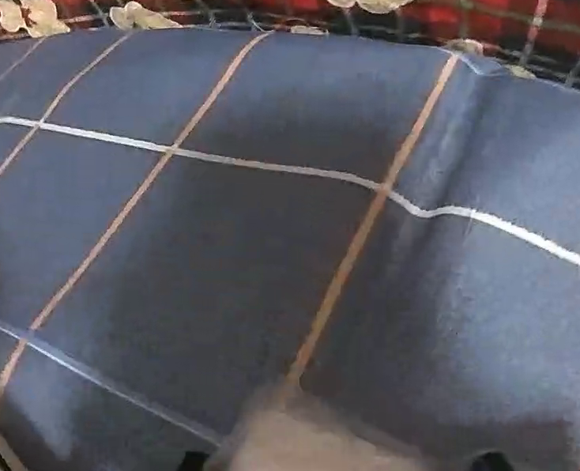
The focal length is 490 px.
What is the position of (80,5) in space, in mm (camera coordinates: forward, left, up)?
(270, 135, 154)

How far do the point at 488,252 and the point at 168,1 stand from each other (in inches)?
8.19

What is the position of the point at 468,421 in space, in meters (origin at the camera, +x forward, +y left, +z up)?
(0.115, -0.047, -0.048)

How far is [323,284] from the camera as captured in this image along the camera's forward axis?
0.472 ft

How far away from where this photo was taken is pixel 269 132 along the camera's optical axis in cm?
18.8

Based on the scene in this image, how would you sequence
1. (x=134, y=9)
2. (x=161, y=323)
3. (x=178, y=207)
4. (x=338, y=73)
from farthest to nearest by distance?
(x=134, y=9) > (x=338, y=73) > (x=178, y=207) > (x=161, y=323)

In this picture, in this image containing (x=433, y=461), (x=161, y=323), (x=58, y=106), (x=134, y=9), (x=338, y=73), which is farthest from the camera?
(x=134, y=9)

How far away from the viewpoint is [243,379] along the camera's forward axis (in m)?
0.13

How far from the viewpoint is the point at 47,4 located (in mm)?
278

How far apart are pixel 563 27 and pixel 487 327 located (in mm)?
129

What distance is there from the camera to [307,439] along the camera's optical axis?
9.9cm

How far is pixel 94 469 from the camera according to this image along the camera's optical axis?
0.394 feet

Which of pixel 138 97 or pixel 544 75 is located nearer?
pixel 544 75

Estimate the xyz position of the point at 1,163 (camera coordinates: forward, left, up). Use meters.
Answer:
(0.215, 0.146, 0.044)

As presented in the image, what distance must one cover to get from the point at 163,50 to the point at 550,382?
23.3 cm

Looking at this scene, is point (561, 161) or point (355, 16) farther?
point (355, 16)

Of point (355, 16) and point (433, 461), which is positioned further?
point (355, 16)

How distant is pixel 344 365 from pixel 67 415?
87 mm

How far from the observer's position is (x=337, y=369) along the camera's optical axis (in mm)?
128

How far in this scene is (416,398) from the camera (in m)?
0.12

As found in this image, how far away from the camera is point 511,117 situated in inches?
6.92

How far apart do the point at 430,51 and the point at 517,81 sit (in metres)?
0.04

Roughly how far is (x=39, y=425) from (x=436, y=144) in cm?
16.7
